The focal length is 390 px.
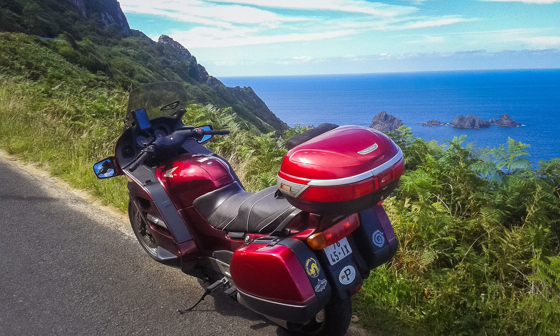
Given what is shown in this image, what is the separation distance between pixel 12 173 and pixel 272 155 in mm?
4199

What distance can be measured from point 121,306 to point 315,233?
6.35 ft

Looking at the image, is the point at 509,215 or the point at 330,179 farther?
the point at 509,215

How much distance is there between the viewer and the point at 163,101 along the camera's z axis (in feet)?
11.9

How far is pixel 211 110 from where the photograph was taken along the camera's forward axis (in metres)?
8.62

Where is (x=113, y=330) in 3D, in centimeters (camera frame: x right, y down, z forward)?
(-123, 120, 288)

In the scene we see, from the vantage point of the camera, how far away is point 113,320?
2.99 metres

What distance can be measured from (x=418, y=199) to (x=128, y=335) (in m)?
3.00

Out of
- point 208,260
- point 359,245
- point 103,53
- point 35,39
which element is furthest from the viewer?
point 103,53

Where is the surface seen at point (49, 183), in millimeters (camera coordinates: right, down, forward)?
(-3519, 237, 5977)

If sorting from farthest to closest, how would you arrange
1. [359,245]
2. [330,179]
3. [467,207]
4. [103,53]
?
1. [103,53]
2. [467,207]
3. [359,245]
4. [330,179]

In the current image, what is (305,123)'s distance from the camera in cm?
708

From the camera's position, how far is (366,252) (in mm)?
2496

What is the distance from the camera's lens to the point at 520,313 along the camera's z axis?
275cm

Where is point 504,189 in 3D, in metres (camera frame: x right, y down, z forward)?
(2.10, 0.20, 3.65)

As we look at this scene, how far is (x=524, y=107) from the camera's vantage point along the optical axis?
1514 cm

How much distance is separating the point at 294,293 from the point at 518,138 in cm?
511

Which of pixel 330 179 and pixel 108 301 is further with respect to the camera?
pixel 108 301

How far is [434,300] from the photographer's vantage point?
294cm

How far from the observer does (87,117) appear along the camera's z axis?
804 cm

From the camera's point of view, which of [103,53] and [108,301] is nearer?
[108,301]

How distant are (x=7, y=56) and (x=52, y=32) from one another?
21174 mm

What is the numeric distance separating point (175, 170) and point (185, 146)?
1.24 feet
